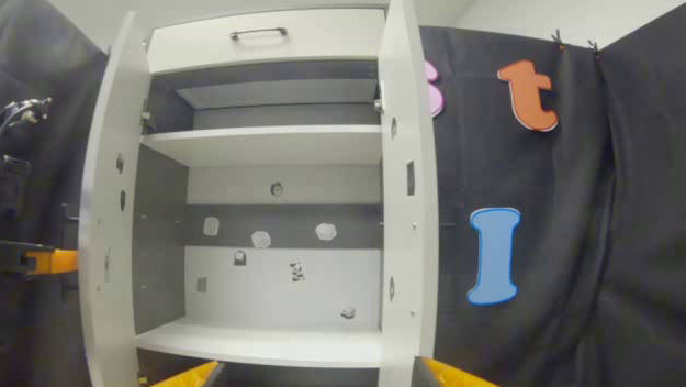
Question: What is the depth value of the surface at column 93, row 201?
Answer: 38.5 cm.

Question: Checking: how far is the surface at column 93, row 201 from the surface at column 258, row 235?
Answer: 51.4 cm.

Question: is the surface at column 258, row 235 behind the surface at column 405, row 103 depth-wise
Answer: Yes.

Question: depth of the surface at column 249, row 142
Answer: 67.0 cm.

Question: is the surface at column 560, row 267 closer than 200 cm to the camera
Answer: Yes.

